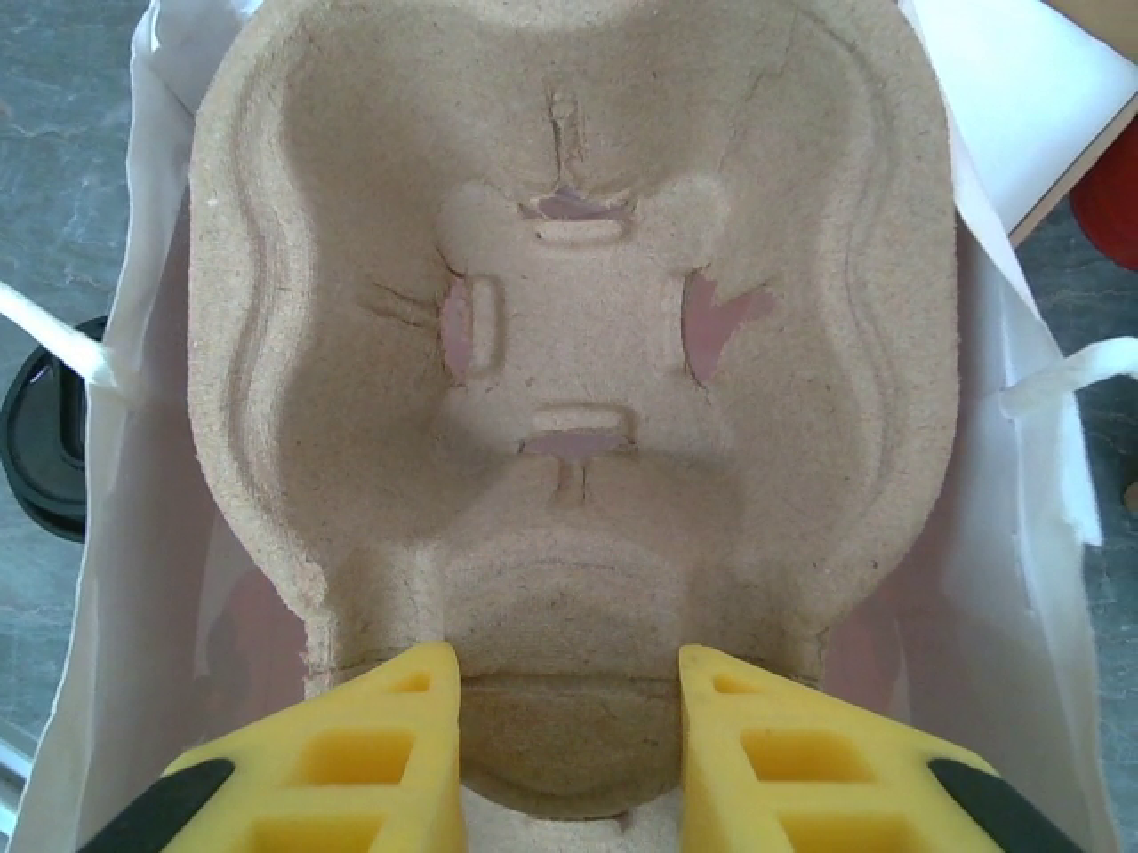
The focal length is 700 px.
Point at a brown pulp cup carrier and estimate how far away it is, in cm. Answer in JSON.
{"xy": [575, 288], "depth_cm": 13.0}
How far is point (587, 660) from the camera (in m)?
0.09
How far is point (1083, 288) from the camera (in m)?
0.36
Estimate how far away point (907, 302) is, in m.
0.09
